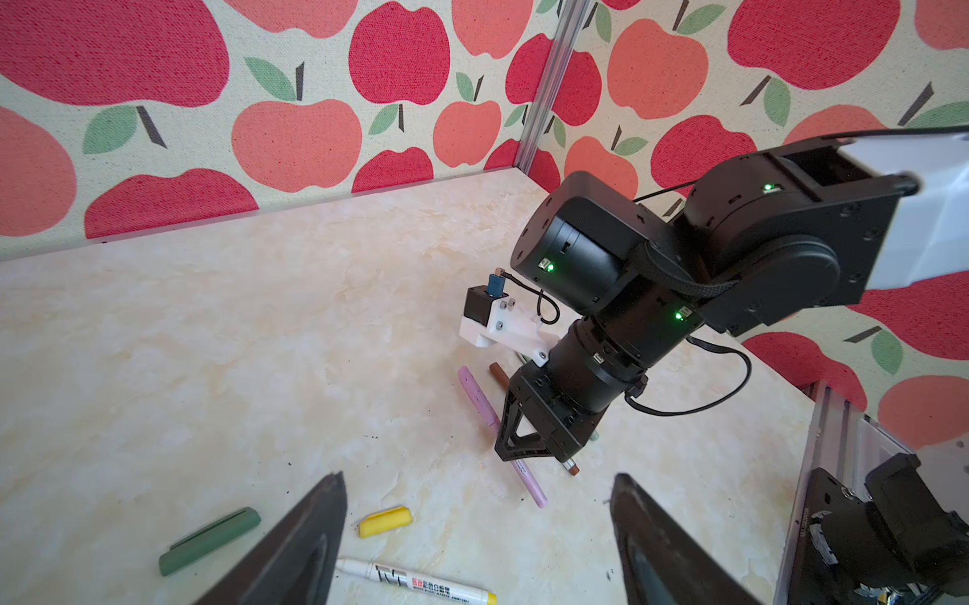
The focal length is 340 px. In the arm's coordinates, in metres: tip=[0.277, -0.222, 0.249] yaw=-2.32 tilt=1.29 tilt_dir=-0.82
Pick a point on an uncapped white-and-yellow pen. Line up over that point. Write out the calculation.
Uncapped white-and-yellow pen: pixel (417, 579)
Where the gripper would land: below the picture
Offset right in the picture ≈ 0.010 m
Offset up in the picture ≈ 0.017 m
Picture right, in the arm's axes = (cos(yaw), sin(yaw)) = (cos(-2.32), sin(-2.32)) = (-0.681, -0.732)
Picture up, in the arm's axes = (-sin(yaw), cos(yaw)) = (0.732, -0.681)
Move = offset right · picture right + offset up · picture up = 0.010 · (-0.681, -0.732) + 0.017 · (0.732, -0.681) = (0.006, -0.019) m
Target = tip + move = (0.277, -0.222) + (0.006, -0.019) = (0.283, -0.241) m
Distance to move = √(0.006² + (-0.019)²) = 0.01992 m
Lined up already (within 0.02 m)? 0.01992 < 0.02, so yes
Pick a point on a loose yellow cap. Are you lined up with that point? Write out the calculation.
Loose yellow cap: pixel (385, 523)
Where the gripper would land: below the picture
Offset right in the picture ≈ -0.021 m
Offset up in the picture ≈ 0.050 m
Picture right, in the arm's axes = (cos(yaw), sin(yaw)) = (cos(-2.32), sin(-2.32)) = (-0.681, -0.732)
Picture up, in the arm's axes = (-sin(yaw), cos(yaw)) = (0.732, -0.681)
Move = offset right · picture right + offset up · picture up = -0.021 · (-0.681, -0.732) + 0.050 · (0.732, -0.681) = (0.051, -0.019) m
Target = tip + move = (0.277, -0.222) + (0.051, -0.019) = (0.328, -0.241) m
Distance to move = √(0.051² + (-0.019)²) = 0.054 m
Lined up (within 0.02 m)? 0.054 ≥ 0.02, so no
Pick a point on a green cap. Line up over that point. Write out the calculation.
Green cap: pixel (210, 539)
Where the gripper would land: below the picture
Offset right in the picture ≈ -0.142 m
Offset up in the picture ≈ 0.034 m
Picture right, in the arm's axes = (cos(yaw), sin(yaw)) = (cos(-2.32), sin(-2.32)) = (-0.681, -0.732)
Picture up, in the arm's axes = (-sin(yaw), cos(yaw)) = (0.732, -0.681)
Move = offset right · picture right + offset up · picture up = -0.142 · (-0.681, -0.732) + 0.034 · (0.732, -0.681) = (0.122, 0.081) m
Target = tip + move = (0.277, -0.222) + (0.122, 0.081) = (0.399, -0.141) m
Distance to move = √(0.122² + 0.081²) = 0.146 m
Lined up already (within 0.02 m)? 0.146 ≥ 0.02, so no
